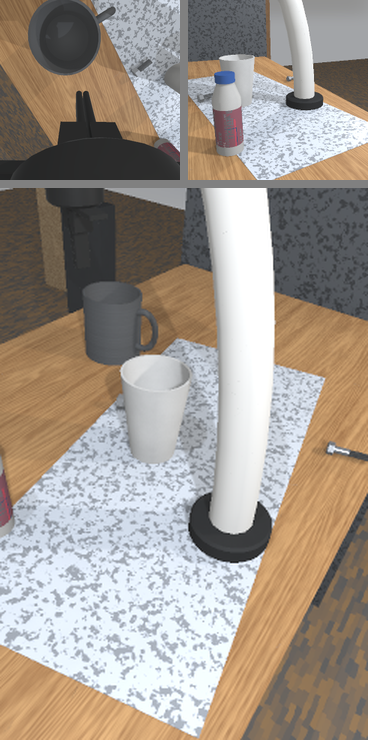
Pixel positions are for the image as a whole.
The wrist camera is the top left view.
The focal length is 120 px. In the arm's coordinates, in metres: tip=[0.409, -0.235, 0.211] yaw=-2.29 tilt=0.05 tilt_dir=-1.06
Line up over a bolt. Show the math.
Bolt: pixel (141, 67)
Going straight down, the gripper lands at: (76, 66)
Offset right in the image ≈ 0.137 m
Offset up in the image ≈ 0.003 m
Image right, in the arm's axes = (cos(yaw), sin(yaw)) = (cos(-2.29), sin(-2.29)) = (-0.659, -0.752)
Image up, in the arm's axes = (-sin(yaw), cos(yaw)) = (0.752, -0.659)
Move = offset right × image right + offset up × image up = 0.137 × (-0.659, -0.752) + 0.003 × (0.752, -0.659) = (-0.088, -0.105) m
New position = tip + move = (0.409, -0.235) + (-0.088, -0.105) = (0.321, -0.340) m
Distance to move = √((-0.088)² + (-0.105)²) = 0.137 m
Lined up to begin with (within 0.02 m)? 0.137 ≥ 0.02, so no
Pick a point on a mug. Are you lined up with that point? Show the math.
Mug: pixel (65, 35)
Going straight down, the gripper lands at: (76, 66)
Offset right in the image ≈ -0.022 m
Offset up in the image ≈ 0.062 m
Image right, in the arm's axes = (cos(yaw), sin(yaw)) = (cos(-2.29), sin(-2.29)) = (-0.659, -0.752)
Image up, in the arm's axes = (-sin(yaw), cos(yaw)) = (0.752, -0.659)
Move = offset right × image right + offset up × image up = -0.022 × (-0.659, -0.752) + 0.062 × (0.752, -0.659) = (0.061, -0.024) m
New position = tip + move = (0.409, -0.235) + (0.061, -0.024) = (0.470, -0.259) m
Distance to move = √(0.061² + (-0.024)²) = 0.066 m
Lined up (within 0.02 m)? 0.066 ≥ 0.02, so no
